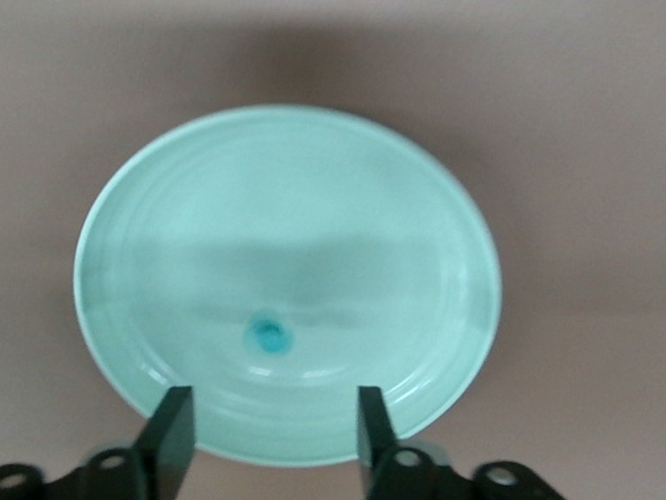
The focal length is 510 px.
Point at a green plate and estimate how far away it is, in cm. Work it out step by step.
Position in the image: (280, 258)
Endpoints: (78, 243), (495, 327)
Apparent size = sqrt((495 - 78)^2 + (327 - 243)^2) = 425 px
True size ≈ 19.5 cm
Depth = focal length * true size / apparent size = 510 * 19.5 / 425 = 23.4 cm
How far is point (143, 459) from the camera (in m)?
0.118
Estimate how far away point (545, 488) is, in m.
0.103
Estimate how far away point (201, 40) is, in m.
0.217
